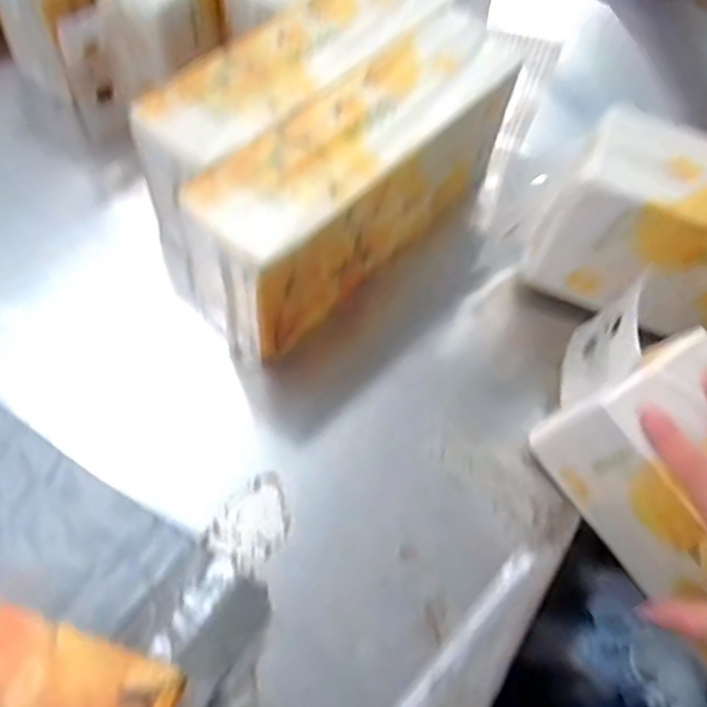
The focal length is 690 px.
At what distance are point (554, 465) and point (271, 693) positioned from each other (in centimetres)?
25.2

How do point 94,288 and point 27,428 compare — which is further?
point 94,288

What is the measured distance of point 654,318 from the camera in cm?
56.7

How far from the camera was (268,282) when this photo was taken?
469 mm

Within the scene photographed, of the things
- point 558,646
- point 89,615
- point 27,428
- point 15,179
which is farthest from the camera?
point 15,179

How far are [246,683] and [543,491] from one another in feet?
0.826

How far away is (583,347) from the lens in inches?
20.72

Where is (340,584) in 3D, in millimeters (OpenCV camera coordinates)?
(-9, 160, 479)

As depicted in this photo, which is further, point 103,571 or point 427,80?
point 427,80

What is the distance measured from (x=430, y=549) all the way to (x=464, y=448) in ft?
0.275

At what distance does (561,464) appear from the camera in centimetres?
50.0

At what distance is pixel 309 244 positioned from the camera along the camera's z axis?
481 mm

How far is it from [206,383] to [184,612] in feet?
0.624

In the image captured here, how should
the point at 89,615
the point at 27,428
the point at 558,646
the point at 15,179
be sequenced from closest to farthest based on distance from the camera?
the point at 89,615, the point at 27,428, the point at 558,646, the point at 15,179

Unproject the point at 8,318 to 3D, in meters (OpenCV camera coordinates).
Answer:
(-0.285, -0.029, 0.570)

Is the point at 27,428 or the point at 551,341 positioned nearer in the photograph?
the point at 27,428

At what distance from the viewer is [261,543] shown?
0.487 metres

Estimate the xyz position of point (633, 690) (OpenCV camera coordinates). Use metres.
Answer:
(0.222, 0.267, 0.549)

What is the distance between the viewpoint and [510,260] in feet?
2.033

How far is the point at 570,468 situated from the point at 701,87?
598mm

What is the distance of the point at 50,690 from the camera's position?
347mm

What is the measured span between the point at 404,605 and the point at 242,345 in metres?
0.229

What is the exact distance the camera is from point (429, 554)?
0.491 meters
